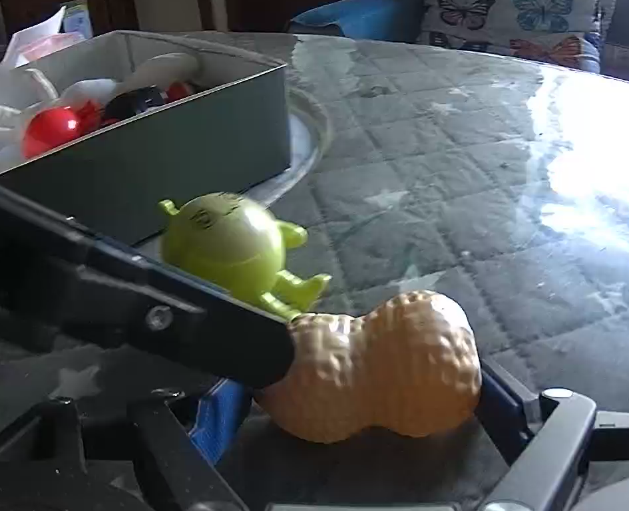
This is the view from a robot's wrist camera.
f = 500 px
the spot at pixel x=188, y=459 vs the spot at pixel x=297, y=446, which is further away Answer: The spot at pixel x=297, y=446 is the farther one.
the spot at pixel x=244, y=7 vs the peanut toy at x=385, y=368, which is further away Answer: The spot at pixel x=244, y=7 is the farther one.
the spot at pixel x=414, y=78 vs the spot at pixel x=624, y=232, which is further away Answer: The spot at pixel x=414, y=78 is the farther one.
